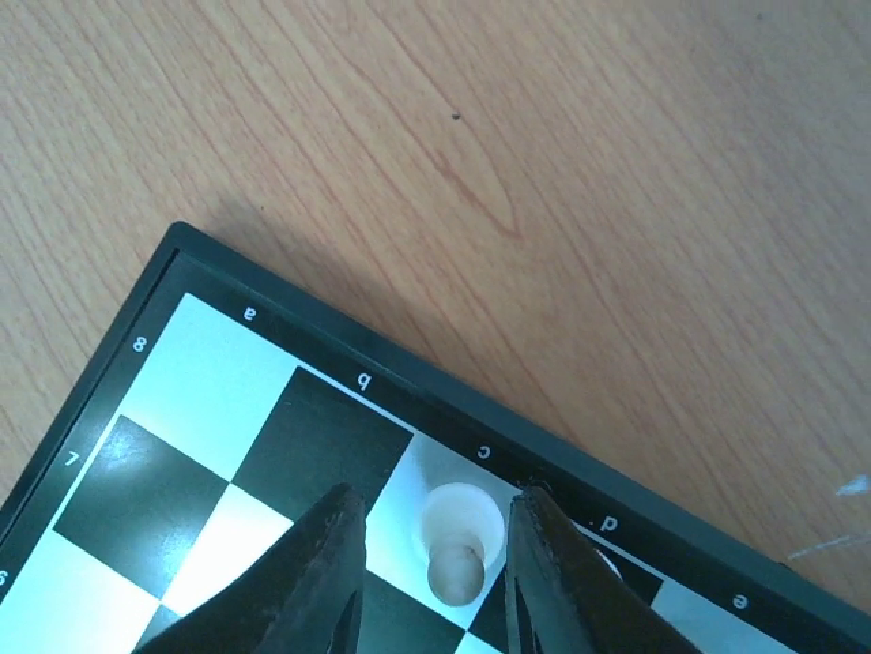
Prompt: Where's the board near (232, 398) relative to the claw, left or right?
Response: Confirmed: left.

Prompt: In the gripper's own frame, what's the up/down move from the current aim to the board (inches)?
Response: Target offset 0.1 in up.

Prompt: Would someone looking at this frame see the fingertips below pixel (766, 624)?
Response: Nope.

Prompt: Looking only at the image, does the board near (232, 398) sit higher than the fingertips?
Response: Yep.

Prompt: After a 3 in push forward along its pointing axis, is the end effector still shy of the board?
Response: nope

